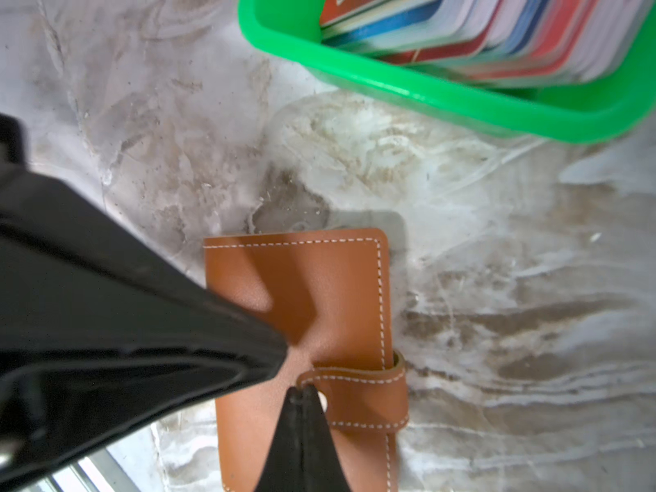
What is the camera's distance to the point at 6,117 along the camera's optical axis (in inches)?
2.82

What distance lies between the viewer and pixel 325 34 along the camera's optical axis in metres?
0.101

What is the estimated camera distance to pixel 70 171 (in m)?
0.147

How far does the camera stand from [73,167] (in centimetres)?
14.6

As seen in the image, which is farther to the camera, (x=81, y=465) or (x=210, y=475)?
(x=81, y=465)

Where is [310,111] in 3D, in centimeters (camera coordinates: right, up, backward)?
(-0.8, 5.2, -11.2)

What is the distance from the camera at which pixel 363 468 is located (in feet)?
0.330

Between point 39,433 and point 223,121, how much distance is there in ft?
0.381

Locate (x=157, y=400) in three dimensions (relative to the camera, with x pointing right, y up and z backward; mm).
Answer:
(-49, -42, -75)

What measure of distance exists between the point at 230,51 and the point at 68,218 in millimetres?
98

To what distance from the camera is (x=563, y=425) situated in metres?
0.101

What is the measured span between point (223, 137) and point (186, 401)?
0.328 feet

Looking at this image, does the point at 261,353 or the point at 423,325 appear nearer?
the point at 261,353

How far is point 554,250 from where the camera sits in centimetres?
9.8

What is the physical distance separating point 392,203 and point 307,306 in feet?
0.159

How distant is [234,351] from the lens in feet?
0.243

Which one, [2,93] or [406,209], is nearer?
[406,209]

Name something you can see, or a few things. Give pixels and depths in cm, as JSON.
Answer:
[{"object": "strap", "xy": [365, 396], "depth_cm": 9.7}]
